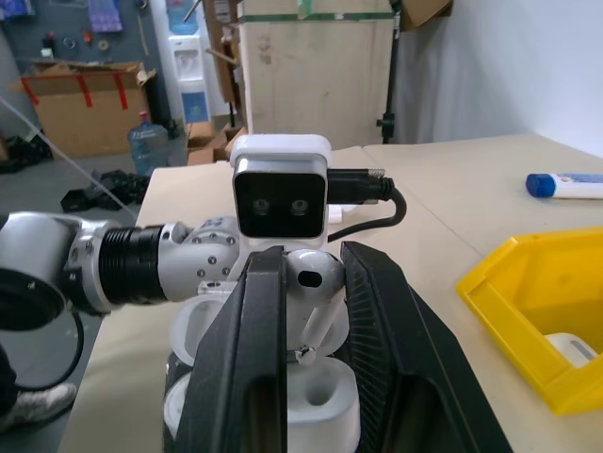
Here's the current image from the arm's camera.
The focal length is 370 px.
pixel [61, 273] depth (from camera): 0.24 metres
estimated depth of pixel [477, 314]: 0.31 metres
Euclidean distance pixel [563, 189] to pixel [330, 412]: 0.61 metres
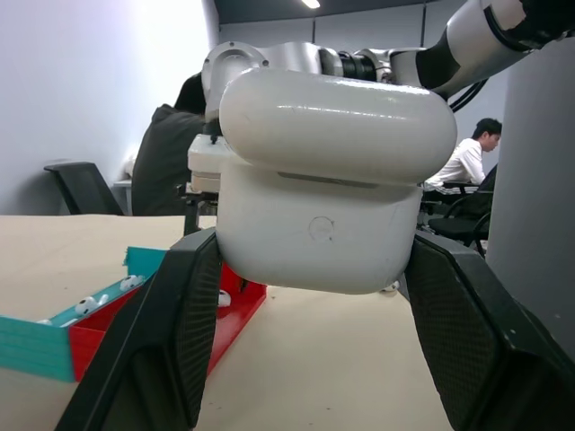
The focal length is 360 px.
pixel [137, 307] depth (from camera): 0.07 metres
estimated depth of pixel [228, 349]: 0.26 metres
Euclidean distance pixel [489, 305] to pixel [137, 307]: 0.06 metres
